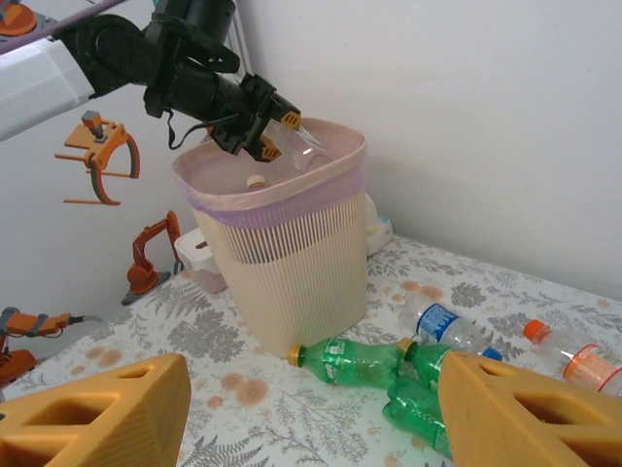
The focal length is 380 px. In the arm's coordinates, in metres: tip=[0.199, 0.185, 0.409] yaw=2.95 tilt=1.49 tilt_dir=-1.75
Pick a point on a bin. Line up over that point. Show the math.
Bin: pixel (292, 253)
Going straight down, the gripper lands: below the image
Offset right in the image ≈ -0.055 m
Offset up in the image ≈ 0.343 m
Image right, in the arm's axes = (cos(yaw), sin(yaw)) = (cos(2.95), sin(2.95)) = (-0.982, 0.190)
Image up, in the arm's axes = (-sin(yaw), cos(yaw)) = (-0.190, -0.982)
Move = offset right × image right + offset up × image up = -0.055 × (-0.982, 0.190) + 0.343 × (-0.190, -0.982) = (-0.011, -0.347) m
Target = tip + move = (0.199, 0.185) + (-0.011, -0.347) = (0.188, -0.162) m
Distance to move = √((-0.011)² + (-0.347)²) = 0.347 m
Lined up to begin with (within 0.02 m)? 0.347 ≥ 0.02, so no
